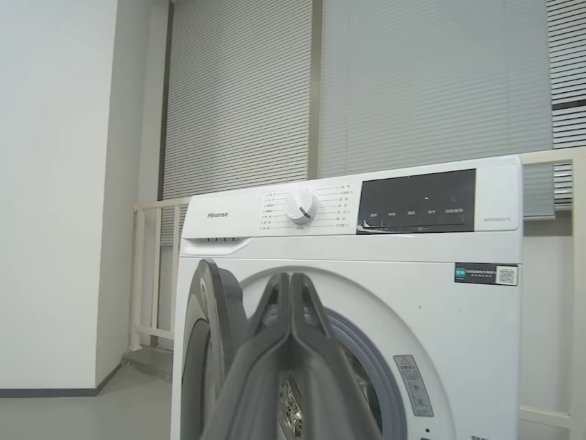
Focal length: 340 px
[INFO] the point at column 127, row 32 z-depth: 180.4 cm.
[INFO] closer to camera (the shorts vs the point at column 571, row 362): No shorts in this image.
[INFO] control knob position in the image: column 300, row 206
